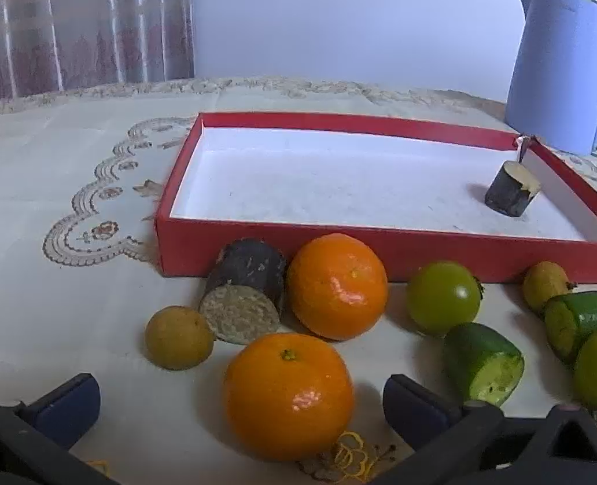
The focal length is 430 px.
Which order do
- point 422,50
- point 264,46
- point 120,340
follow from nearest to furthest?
point 120,340, point 422,50, point 264,46

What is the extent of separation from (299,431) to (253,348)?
3.1 cm

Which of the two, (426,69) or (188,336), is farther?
(426,69)

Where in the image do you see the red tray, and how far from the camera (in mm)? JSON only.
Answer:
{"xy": [400, 247], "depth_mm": 204}

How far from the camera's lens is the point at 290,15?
3.674ft

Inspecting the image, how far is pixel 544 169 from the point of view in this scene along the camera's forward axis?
0.351m

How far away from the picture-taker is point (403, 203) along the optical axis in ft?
0.983

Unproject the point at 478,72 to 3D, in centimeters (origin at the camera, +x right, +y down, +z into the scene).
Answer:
(50.6, -47.2, 105.7)

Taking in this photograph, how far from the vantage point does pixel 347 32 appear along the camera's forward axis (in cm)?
110.0

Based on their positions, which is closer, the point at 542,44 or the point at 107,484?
the point at 107,484

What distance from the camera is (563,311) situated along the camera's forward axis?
0.179 metres

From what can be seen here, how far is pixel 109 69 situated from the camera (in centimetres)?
102.7

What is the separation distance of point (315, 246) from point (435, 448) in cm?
11.3

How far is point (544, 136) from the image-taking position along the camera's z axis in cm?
51.2

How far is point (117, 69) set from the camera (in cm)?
106.3

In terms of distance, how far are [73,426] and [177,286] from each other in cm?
10.6

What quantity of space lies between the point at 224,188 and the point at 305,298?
0.149m

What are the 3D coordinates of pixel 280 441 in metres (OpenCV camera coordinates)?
(-0.004, 0.058, 0.117)
